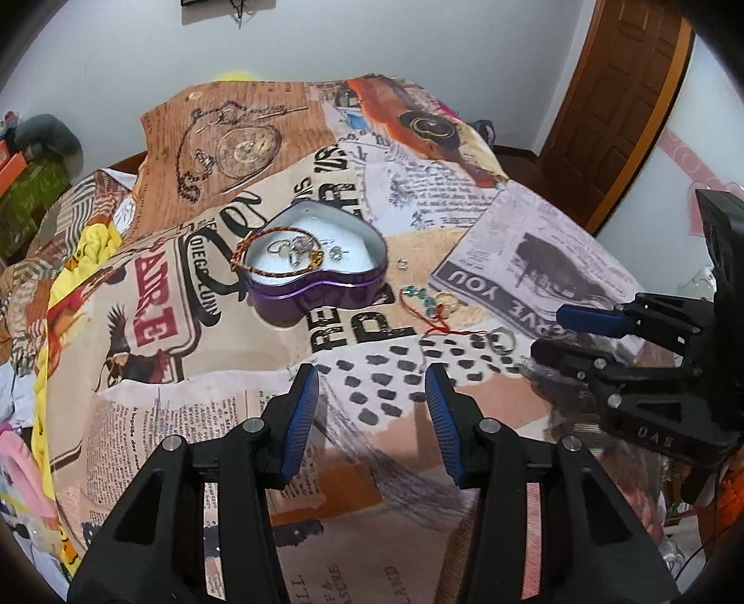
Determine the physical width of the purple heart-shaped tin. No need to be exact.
10 centimetres
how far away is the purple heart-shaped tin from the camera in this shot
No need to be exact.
18 centimetres
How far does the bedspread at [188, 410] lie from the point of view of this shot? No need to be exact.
14 centimetres
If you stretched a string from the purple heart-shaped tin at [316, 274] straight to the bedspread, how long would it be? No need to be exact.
12 centimetres
